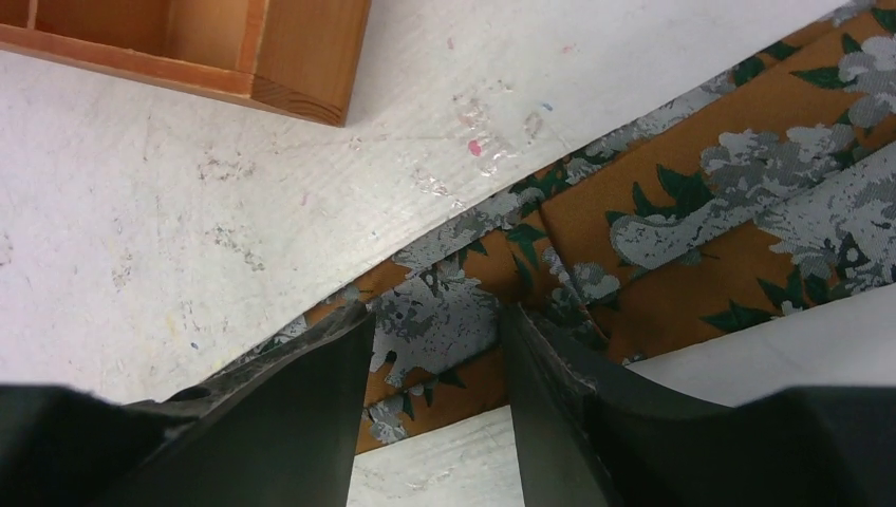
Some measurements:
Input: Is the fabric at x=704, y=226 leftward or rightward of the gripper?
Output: right
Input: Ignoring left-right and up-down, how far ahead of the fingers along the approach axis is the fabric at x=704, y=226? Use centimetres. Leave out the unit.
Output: 0.7
